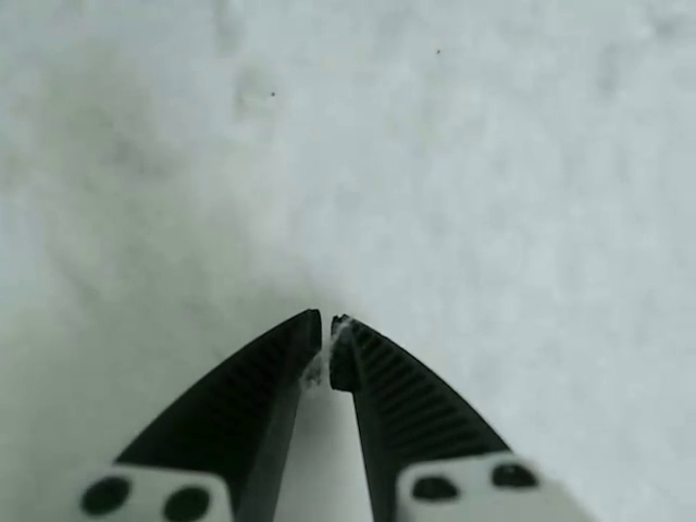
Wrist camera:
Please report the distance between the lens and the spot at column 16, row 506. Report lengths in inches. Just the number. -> 5.5
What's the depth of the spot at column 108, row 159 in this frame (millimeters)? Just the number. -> 148
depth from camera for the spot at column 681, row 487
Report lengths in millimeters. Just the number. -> 124
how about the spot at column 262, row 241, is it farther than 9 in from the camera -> No.
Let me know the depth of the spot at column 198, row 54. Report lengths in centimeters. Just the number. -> 14.9
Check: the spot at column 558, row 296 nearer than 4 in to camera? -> No.
